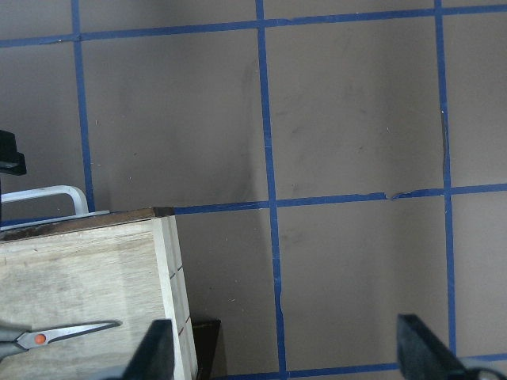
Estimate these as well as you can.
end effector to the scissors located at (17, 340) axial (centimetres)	20
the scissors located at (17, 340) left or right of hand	left
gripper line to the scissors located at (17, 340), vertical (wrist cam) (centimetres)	12 down
